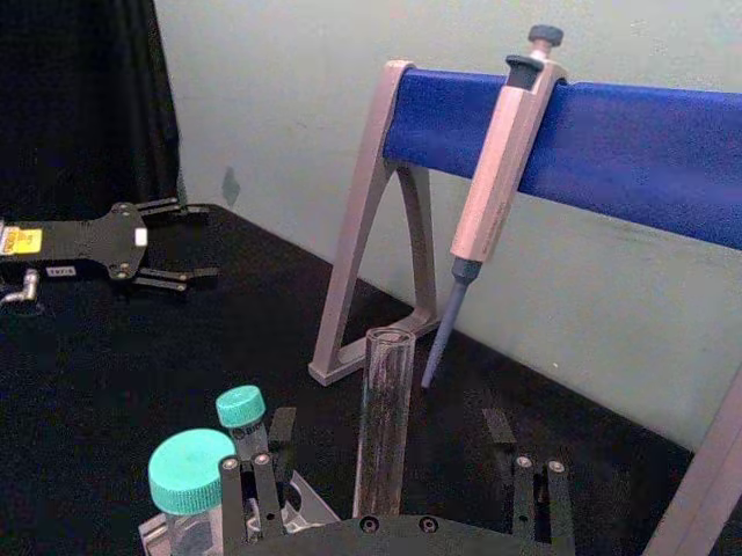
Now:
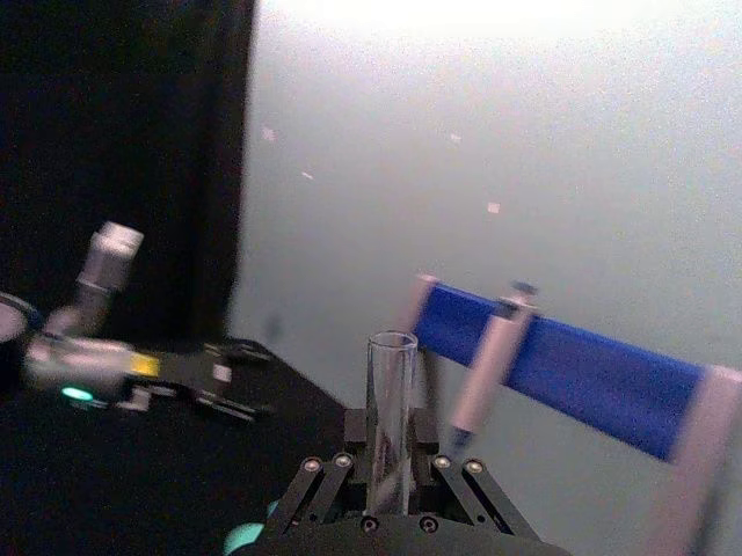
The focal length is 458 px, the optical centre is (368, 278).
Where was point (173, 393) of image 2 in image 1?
[72, 271]
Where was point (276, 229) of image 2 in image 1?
[206, 61]
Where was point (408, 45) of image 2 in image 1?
out of view
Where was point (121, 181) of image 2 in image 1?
out of view
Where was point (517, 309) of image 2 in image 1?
[539, 70]
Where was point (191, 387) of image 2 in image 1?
[97, 260]
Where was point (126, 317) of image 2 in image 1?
[58, 199]
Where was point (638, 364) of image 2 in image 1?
[740, 120]
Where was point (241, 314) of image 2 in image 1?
[191, 177]
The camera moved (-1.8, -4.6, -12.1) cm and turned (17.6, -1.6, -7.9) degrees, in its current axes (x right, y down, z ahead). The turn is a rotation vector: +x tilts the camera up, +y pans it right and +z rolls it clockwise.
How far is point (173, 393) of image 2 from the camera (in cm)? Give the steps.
In image 1: (72, 271)
Lens distortion: small
Without the rotation = (72, 271) rotated by (-17.6, 1.6, 7.9) degrees = (76, 373)
Parallax in x = 76 - 173 = -97 px
Pixels from centre = 76 - 368 = -292 px
Depth = (focal length × move right - pixels from centre × move ahead) / parallax = (458 × (-1.8) - (-292) × (-12.1)) / (-97) = (-824.4 - 3533.2) / (-97) = -4357.6 / (-97) = 44.9 cm
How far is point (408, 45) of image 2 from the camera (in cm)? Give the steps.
In image 1: out of view, so can't triangulate
Depth ≈ 67.4 cm
